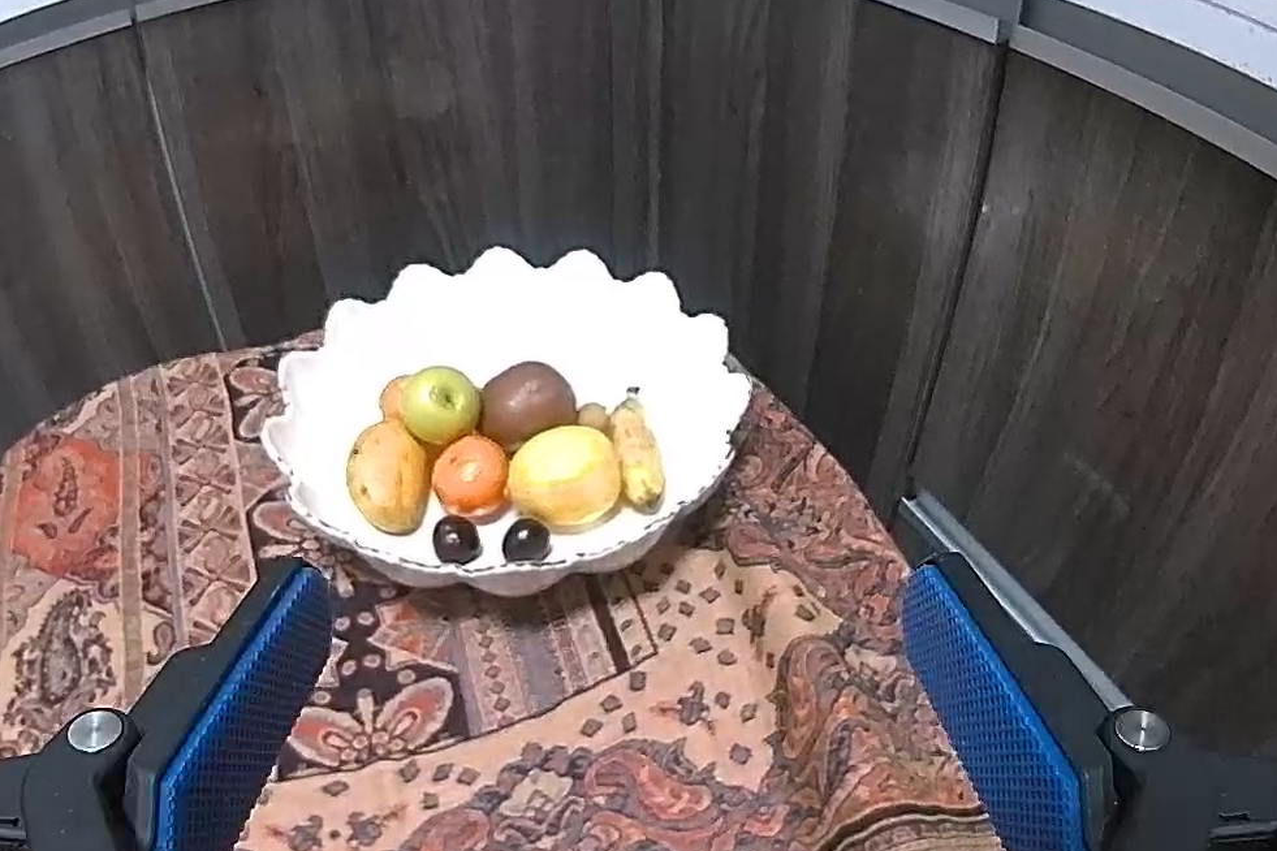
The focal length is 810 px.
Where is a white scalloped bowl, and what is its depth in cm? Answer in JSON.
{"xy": [607, 332], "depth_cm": 55.4}
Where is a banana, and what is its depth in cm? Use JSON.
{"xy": [637, 450], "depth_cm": 45.8}
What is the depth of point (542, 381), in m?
0.480
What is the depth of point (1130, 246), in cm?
32.8
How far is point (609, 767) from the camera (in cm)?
33.7
